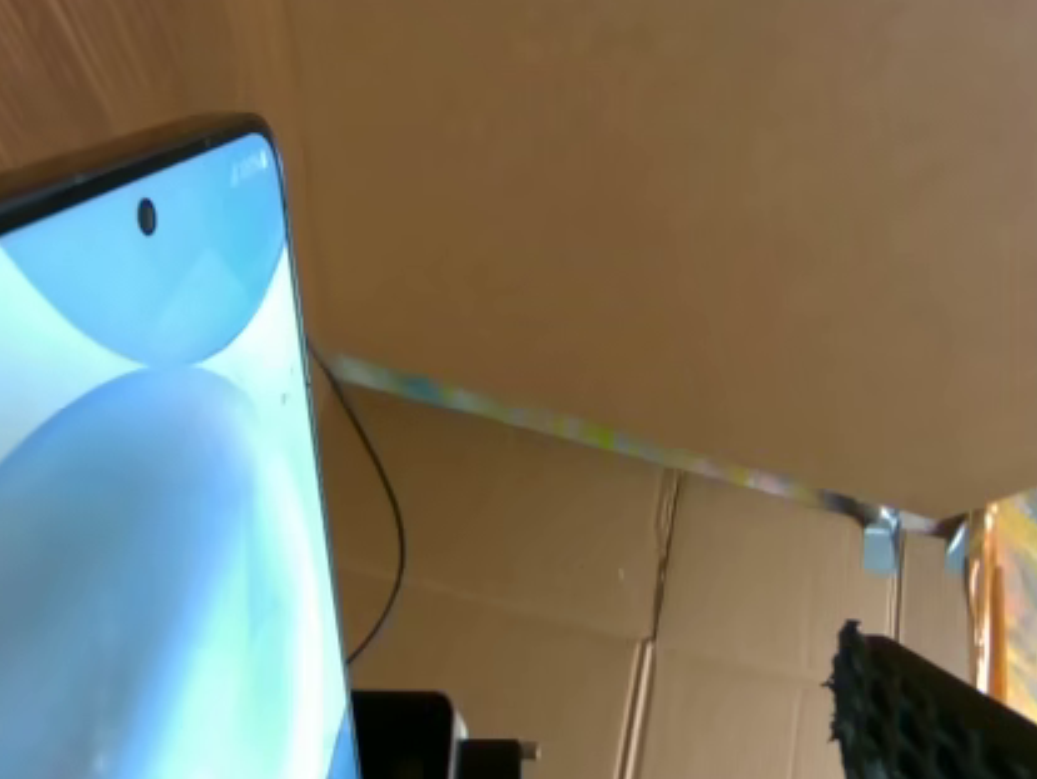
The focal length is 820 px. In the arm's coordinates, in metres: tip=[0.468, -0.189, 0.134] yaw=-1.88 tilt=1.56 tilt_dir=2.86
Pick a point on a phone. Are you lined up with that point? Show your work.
Phone: pixel (11, 467)
Spot straight below the gripper: (234, 613)
Error right in the image ≈ 0.033 m (as if seen from straight overhead; perspective puts the point's pixel left of the landing spot)
Error up in the image ≈ 0.025 m
Image right, in the arm's axes = (cos(yaw), sin(yaw)) = (cos(-1.88), sin(-1.88)) = (-0.304, -0.953)
Image up, in the arm's axes = (-sin(yaw), cos(yaw)) = (0.953, -0.304)
Move = error right × image right + error up × image up = 0.033 × (-0.304, -0.953) + 0.025 × (0.953, -0.304) = (0.014, -0.039) m
New position = tip + move = (0.468, -0.189) + (0.014, -0.039) = (0.482, -0.228) m
Distance to move = √(0.014² + (-0.039)²) = 0.041 m
Lined up (within 0.02 m)? 0.041 ≥ 0.02, so no
